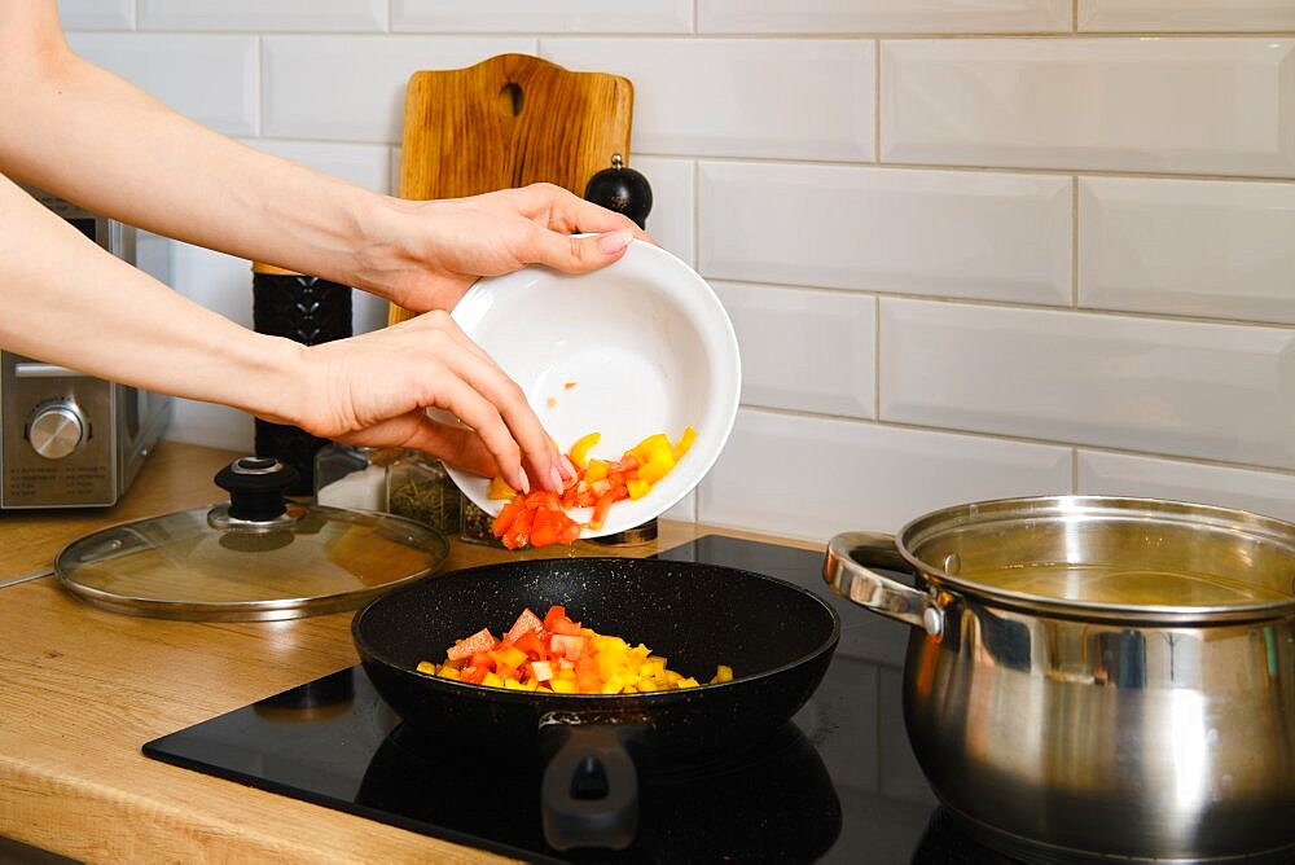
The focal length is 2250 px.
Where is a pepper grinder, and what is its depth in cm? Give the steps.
Location: (635, 207)
Edges: (615, 153), (631, 541)
Size in pixels = sqrt((631 - 615)^2 + (541 - 153)^2) = 388 px
True size: about 24.5 cm
Distance = focal length * true size / size in pixels = 2250 * 24.5 / 388 = 142.1 cm
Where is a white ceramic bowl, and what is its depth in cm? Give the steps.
Location: (613, 365)
Edges: (470, 290), (732, 427)
Size in pixels = sqrt((732 - 470)^2 + (427 - 290)^2) = 296 px
True size: about 17.1 cm
Distance = focal length * true size / size in pixels = 2250 * 17.1 / 296 = 130.0 cm
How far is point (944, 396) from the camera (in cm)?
139.7
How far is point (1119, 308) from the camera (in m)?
1.327
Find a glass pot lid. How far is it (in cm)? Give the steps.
Location: (249, 554)
Edges: (55, 566), (447, 543)
Size in pixels = sqrt((447 - 55)^2 + (566 - 543)^2) = 393 px
True size: about 23.8 cm
Distance = focal length * true size / size in pixels = 2250 * 23.8 / 393 = 136.3 cm
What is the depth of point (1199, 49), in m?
1.277
